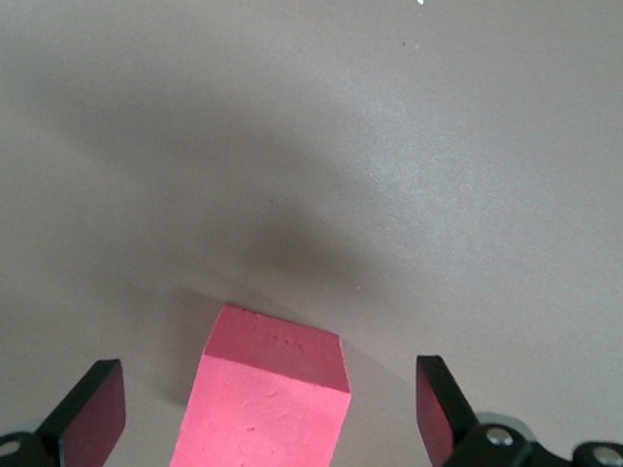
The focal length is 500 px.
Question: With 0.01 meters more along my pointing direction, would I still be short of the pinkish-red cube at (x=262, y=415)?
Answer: yes

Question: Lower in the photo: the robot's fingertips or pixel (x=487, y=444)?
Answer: pixel (x=487, y=444)

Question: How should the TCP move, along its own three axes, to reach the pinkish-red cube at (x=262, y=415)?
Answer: left: 0.005 meters, down: 0.033 meters, forward: 0.025 meters

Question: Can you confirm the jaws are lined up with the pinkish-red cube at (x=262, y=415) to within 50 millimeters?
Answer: yes

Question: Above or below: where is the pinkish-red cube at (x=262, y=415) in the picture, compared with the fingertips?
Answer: below

